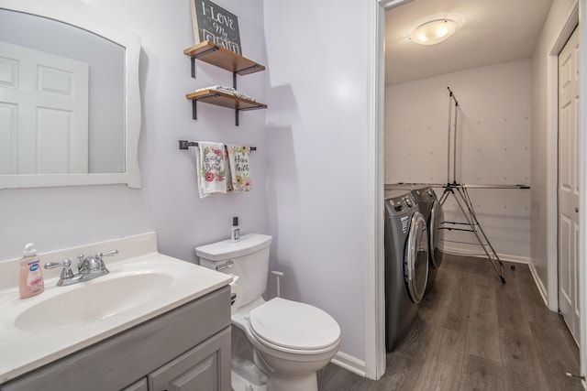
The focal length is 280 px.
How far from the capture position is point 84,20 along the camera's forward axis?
43.8 inches

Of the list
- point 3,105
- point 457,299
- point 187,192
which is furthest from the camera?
point 457,299

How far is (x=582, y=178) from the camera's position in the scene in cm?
138

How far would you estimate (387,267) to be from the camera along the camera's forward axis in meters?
1.75

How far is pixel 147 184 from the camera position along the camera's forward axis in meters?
1.33

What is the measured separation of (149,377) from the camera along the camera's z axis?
780mm

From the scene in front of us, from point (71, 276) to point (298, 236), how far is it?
47.3 inches

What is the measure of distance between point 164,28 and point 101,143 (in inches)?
25.8

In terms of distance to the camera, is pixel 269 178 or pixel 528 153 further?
pixel 528 153

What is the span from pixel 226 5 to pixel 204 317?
170cm

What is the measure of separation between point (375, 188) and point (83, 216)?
4.39 ft

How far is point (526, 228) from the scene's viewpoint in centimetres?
345

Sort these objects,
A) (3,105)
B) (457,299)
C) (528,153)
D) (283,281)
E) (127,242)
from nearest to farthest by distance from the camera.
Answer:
1. (3,105)
2. (127,242)
3. (283,281)
4. (457,299)
5. (528,153)

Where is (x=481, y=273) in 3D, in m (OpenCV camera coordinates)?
(2.09, 0.87, 3.16)

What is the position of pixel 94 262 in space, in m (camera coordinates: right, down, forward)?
(-0.75, 0.25, 1.07)

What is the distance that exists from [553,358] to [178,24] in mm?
2879

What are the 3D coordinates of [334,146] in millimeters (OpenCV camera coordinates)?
(241, -293, 1675)

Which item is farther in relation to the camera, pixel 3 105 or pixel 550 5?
pixel 550 5

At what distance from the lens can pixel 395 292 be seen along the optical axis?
174 centimetres

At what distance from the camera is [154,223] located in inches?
53.4

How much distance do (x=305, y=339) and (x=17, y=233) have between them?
1139 mm

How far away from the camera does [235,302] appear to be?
139cm

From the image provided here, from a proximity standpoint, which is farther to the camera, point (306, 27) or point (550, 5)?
point (550, 5)
